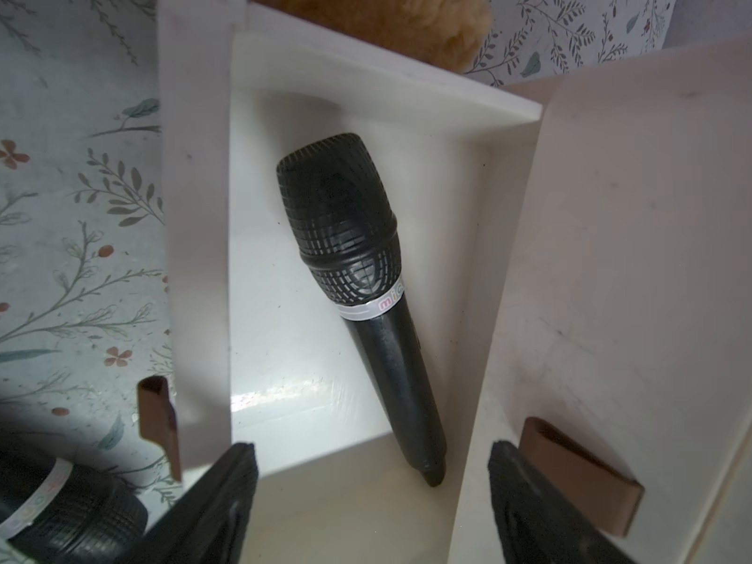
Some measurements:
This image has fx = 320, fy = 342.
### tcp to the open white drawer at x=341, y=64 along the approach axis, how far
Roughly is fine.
Approx. 0.04 meters.

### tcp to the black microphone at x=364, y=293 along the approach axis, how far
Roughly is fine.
Approx. 0.06 meters.

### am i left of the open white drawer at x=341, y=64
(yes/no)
No

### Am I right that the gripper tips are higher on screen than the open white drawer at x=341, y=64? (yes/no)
No.

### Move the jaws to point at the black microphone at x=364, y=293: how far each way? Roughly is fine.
0.01 meters to the left and 0.02 meters up in the tool frame.

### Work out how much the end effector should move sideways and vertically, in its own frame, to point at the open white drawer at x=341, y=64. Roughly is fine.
The alignment correction needed for the open white drawer at x=341, y=64 in the tool frame is 0.01 meters to the left and 0.10 meters up.

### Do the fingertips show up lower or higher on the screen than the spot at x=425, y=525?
In the camera image, the fingertips appear higher than the spot at x=425, y=525.

